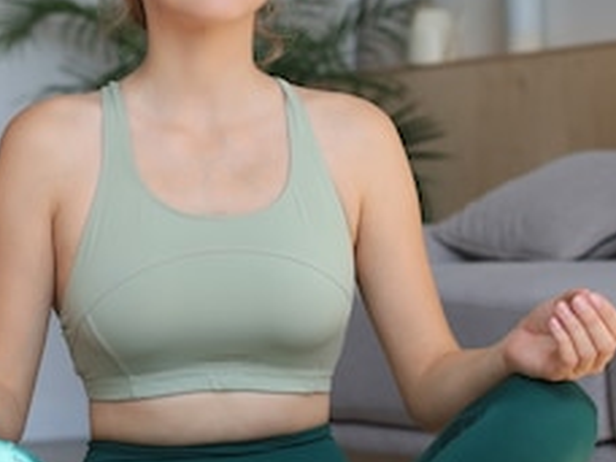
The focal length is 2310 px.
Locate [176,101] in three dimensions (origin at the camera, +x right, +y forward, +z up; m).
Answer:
(-0.13, 2.27, 0.13)

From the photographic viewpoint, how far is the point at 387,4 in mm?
5379

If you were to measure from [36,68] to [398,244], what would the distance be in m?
3.16

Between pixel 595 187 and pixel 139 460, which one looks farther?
pixel 595 187

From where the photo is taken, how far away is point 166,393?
2181mm

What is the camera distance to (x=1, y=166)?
7.34 ft

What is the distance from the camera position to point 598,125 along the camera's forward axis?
448cm

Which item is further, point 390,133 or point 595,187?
point 595,187

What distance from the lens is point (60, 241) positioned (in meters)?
2.22

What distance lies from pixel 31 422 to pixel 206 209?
10.5 ft

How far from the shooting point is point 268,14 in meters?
2.54

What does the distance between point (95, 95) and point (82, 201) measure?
0.14 m

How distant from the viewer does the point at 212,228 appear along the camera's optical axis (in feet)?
7.21

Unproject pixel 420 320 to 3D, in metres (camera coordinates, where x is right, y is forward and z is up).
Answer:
(0.11, 2.31, -0.09)

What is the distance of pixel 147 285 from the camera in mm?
2172

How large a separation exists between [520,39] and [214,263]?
8.98ft

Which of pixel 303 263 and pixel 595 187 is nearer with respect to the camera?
pixel 303 263

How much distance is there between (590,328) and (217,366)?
0.39m

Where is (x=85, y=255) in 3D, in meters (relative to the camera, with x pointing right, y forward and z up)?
(-0.21, 2.20, -0.02)

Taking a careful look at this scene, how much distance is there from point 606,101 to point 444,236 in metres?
0.61

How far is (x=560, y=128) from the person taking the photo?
4.58 m
